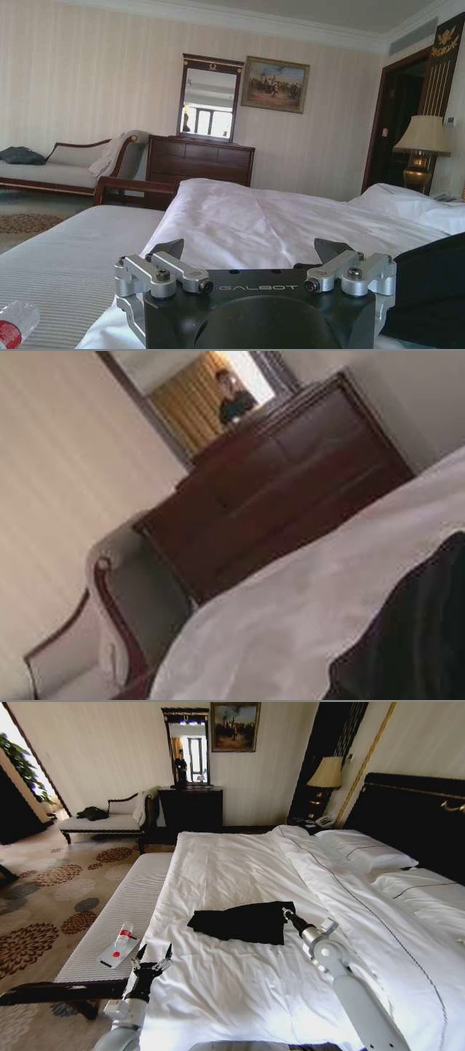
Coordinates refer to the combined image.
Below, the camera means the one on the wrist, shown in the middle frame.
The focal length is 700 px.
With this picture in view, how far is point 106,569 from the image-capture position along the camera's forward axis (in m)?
3.03

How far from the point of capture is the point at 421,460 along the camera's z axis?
11.071 feet

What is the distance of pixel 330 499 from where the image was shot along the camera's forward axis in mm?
3040

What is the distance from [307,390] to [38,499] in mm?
1593

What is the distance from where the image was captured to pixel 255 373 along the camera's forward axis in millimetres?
3402

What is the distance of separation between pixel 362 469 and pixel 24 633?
2.18m

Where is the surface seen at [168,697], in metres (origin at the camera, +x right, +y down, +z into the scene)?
(-0.112, 0.313, 1.287)

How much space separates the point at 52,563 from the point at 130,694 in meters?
2.30

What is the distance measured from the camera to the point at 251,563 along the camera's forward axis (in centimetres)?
318.1

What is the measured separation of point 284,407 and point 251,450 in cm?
23.3

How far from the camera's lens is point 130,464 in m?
3.69

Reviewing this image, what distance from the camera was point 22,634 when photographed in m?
4.07

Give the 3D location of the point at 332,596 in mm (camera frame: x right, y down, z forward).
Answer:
(159, 112, 1094)

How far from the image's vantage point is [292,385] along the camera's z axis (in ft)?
11.05

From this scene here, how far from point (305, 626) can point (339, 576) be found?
14.5 centimetres

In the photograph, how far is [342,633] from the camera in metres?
0.92

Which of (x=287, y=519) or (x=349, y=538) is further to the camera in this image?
(x=287, y=519)

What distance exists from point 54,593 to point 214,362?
5.053 feet

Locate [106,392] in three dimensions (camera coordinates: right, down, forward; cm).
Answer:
(-60.5, -65.0, 362.0)
